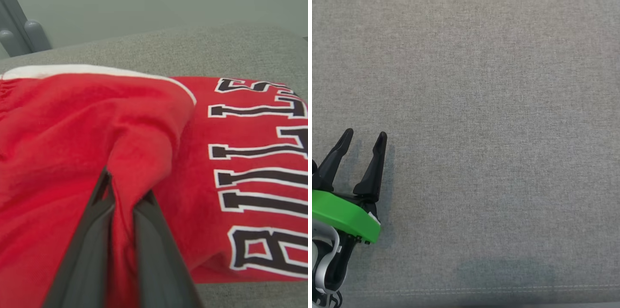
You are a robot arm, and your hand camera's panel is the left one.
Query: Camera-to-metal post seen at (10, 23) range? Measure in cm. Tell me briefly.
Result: It's roughly 43.6 centimeters from the lens.
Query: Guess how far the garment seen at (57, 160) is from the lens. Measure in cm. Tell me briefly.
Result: 12.7 centimeters from the camera.
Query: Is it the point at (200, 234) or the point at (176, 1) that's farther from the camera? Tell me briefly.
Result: The more distant is the point at (176, 1).
